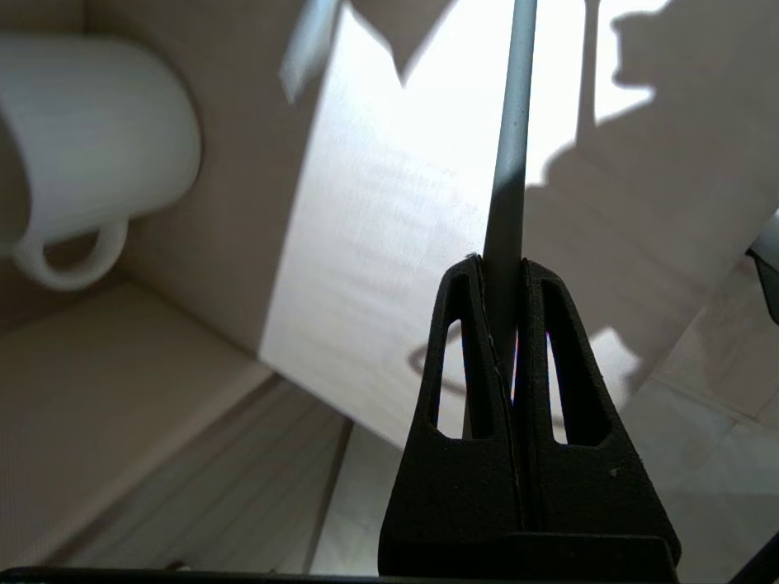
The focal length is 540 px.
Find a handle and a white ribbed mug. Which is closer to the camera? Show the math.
Handle: pixel (69, 280), depth: about 28.5 cm
White ribbed mug: pixel (62, 131), depth: about 22.1 cm
Comparison: 22.1 < 28.5
Closer to the camera: white ribbed mug
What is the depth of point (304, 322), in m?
0.318
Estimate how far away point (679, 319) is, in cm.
24.4
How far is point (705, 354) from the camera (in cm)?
99.1
